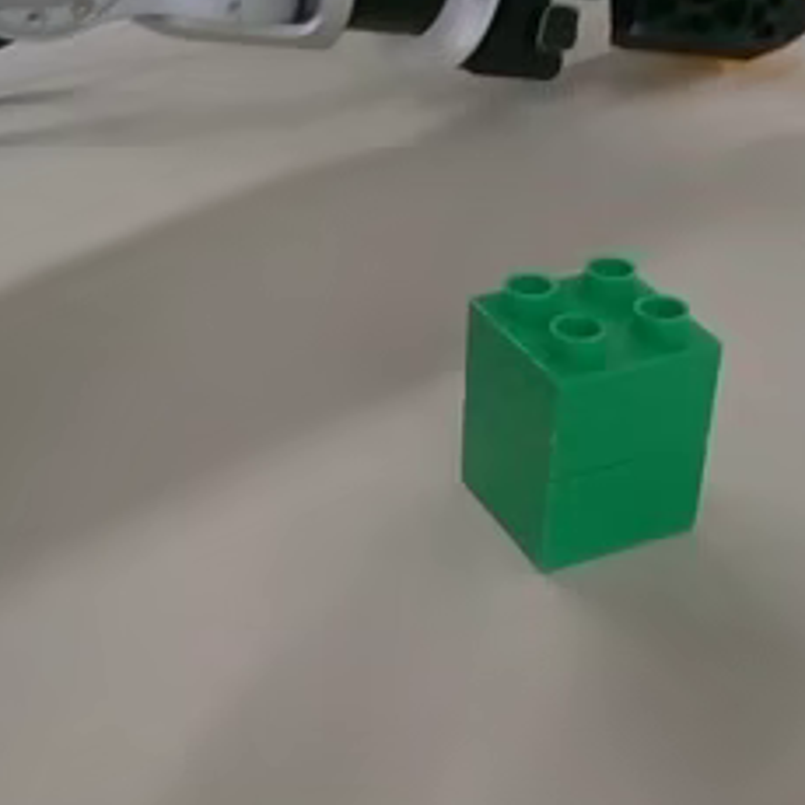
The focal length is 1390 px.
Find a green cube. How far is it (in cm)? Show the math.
Location: (593, 411)
Edge pixels: (591, 260), (591, 558)
Apparent span = 558 - 260 = 298 px
Real span ≈ 5.2 cm
Distance from the camera = focal length · real span / apparent span = 1390 · 5.2 / 298 = 24.3 cm
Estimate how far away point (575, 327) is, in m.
0.229
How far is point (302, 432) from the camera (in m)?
0.283
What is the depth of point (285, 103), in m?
0.426
